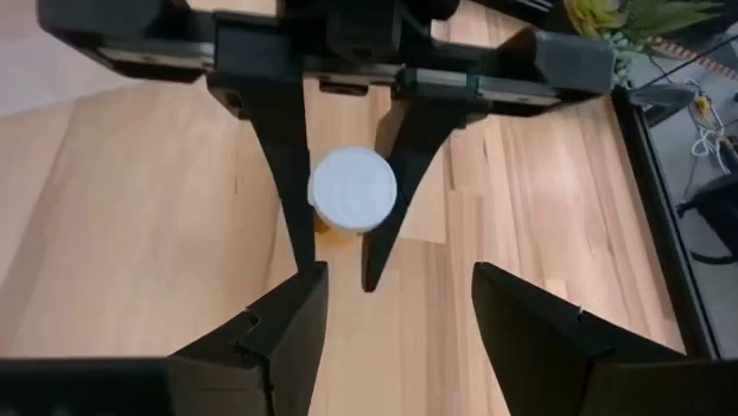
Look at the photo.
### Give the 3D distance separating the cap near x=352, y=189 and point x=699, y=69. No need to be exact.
345 centimeters

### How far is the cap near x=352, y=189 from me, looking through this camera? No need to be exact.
11 centimeters

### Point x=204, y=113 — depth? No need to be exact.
28 centimeters

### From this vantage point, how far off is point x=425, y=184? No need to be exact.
33 centimeters

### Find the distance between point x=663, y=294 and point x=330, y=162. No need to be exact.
42 centimeters

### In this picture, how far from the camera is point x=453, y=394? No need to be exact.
26 centimeters

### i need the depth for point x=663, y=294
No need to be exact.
38 centimeters

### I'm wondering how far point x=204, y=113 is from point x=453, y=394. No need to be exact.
27 centimeters

